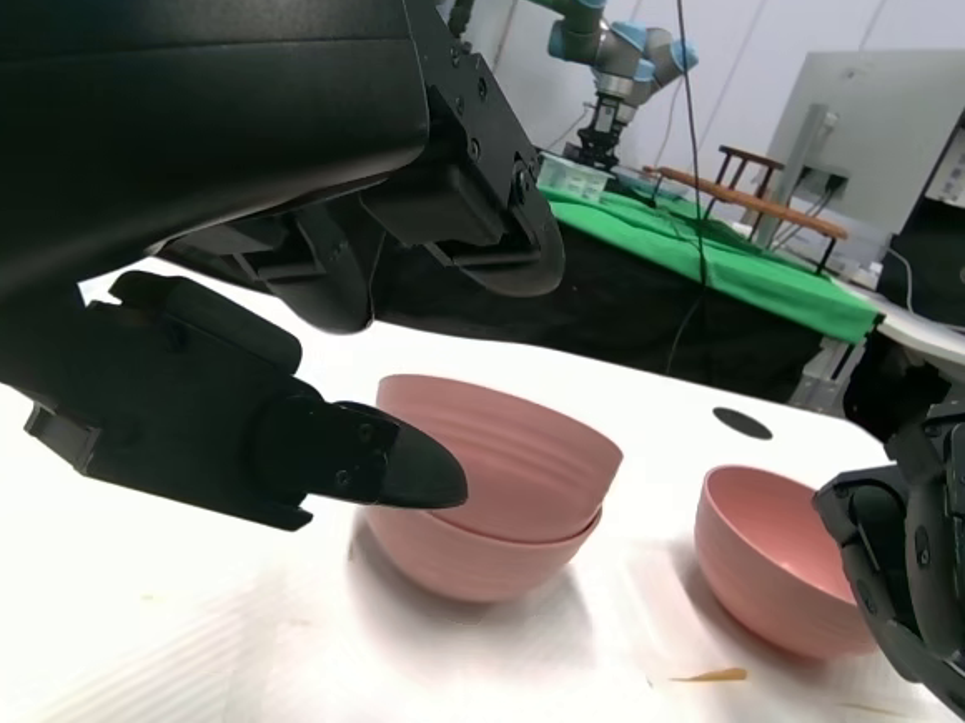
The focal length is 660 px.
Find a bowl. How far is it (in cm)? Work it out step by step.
Position in the image: (771, 565)
Edge pixels: (732, 465), (808, 657)
Apparent size = sqrt((808 - 732)**2 + (657 - 465)**2) = 206 px
True size ~ 10.6 cm
Depth = focal length * true size / apparent size = 660 * 10.6 / 206 = 34.0 cm
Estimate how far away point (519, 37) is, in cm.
204.2
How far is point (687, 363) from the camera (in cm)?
108.5
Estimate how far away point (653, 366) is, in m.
1.076
